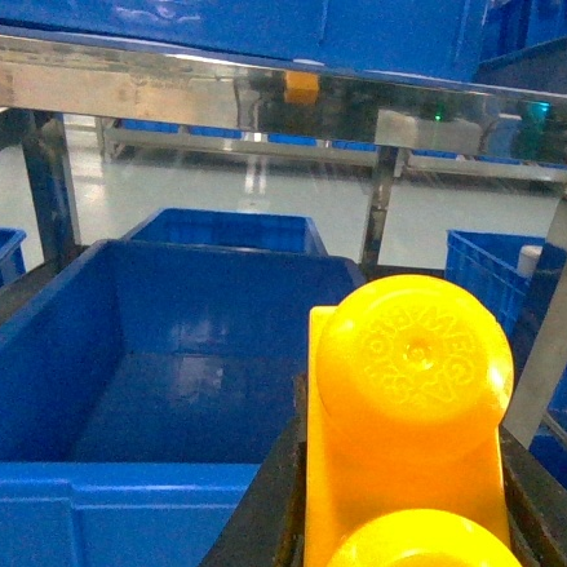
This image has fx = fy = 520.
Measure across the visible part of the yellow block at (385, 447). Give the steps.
Physical size: about 2.7 cm
Edge pixels: (308, 447), (497, 447)
Size in pixels = 497 - 308 = 189 px
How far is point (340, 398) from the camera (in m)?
0.068
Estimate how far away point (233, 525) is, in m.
0.067
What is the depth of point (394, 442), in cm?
6.9
